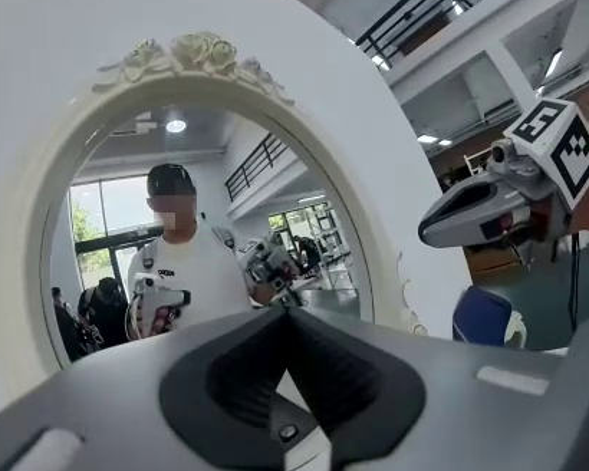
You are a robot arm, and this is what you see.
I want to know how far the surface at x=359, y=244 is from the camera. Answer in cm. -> 39.6 cm
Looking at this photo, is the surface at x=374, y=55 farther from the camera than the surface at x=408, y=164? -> yes
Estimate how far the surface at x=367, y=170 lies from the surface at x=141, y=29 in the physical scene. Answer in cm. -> 48.4 cm
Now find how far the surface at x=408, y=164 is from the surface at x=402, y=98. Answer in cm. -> 254.7 cm
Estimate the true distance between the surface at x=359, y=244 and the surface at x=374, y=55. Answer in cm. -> 353.7 cm
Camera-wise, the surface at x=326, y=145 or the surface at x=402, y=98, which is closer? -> the surface at x=326, y=145
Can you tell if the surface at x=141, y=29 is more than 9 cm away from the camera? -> yes
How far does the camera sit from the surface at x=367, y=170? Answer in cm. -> 44.9 cm
